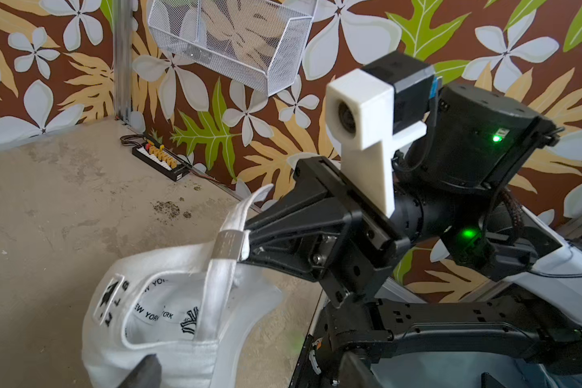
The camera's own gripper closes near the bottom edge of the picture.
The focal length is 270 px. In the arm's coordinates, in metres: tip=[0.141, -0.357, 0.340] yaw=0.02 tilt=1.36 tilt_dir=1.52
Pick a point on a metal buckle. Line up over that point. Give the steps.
Metal buckle: at (228, 244)
Going straight down, the gripper lands: below the image
Gap right in the image: about -0.009 m
Gap up in the image: about 0.075 m
Image right, in the arm's axes = (cos(yaw), sin(yaw)) = (cos(0.02), sin(0.02)) = (1.000, 0.020)
Image up, in the arm's axes = (-sin(yaw), cos(yaw)) = (-0.020, 1.000)
Move = gap right * image right + gap up * image up = -0.009 * (1.000, 0.020) + 0.075 * (-0.020, 1.000) = (-0.010, 0.075) m
New position = tip + move = (0.141, -0.357) + (-0.010, 0.075) = (0.131, -0.282) m
Distance to move = sqrt((-0.010)^2 + 0.075^2) = 0.076 m
Already lined up (within 0.02 m)? 0.076 >= 0.02, so no
